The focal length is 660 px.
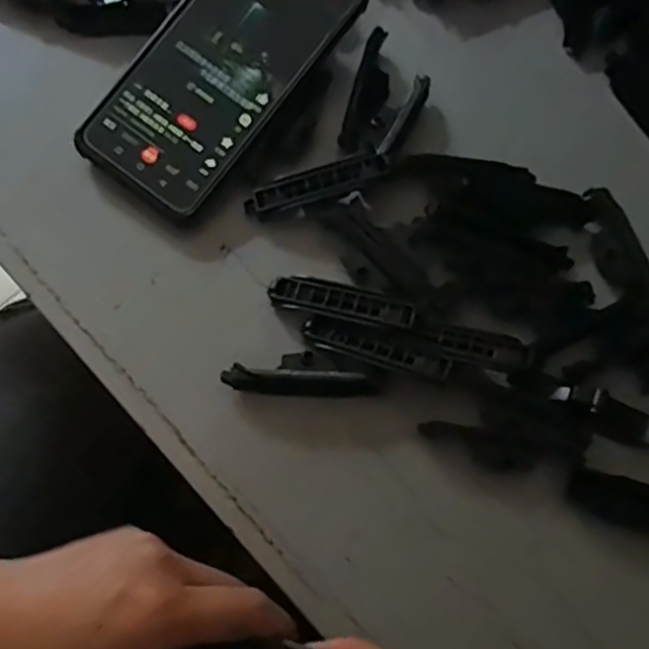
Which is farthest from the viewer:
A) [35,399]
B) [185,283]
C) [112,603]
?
[35,399]

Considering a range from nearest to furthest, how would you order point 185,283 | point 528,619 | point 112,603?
1. point 112,603
2. point 528,619
3. point 185,283

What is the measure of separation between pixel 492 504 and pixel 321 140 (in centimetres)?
21.9

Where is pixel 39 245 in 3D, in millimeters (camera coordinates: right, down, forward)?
(-153, -42, 348)

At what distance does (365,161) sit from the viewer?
0.359 m

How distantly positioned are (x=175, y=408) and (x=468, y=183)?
0.201 metres

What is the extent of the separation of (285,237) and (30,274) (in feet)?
0.449

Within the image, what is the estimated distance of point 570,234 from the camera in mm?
376

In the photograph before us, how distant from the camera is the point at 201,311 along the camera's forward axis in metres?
0.345

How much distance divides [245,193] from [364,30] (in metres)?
0.133

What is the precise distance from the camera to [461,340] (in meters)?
0.335

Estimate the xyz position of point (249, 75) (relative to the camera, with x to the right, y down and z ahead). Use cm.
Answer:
(-4.2, -13.4, 36.8)

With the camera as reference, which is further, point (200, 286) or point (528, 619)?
point (200, 286)

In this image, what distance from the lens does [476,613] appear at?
1.013 feet

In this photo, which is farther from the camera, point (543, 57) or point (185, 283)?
point (543, 57)

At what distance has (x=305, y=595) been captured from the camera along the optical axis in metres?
0.305

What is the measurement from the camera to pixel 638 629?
1.015 ft

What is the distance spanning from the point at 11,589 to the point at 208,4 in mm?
315

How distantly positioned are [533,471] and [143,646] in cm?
20.3

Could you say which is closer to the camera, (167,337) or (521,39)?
(167,337)

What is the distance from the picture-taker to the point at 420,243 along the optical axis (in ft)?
1.181

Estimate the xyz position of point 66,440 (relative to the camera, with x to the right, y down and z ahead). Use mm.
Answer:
(-169, 76, 415)

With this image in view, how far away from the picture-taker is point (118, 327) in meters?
0.336
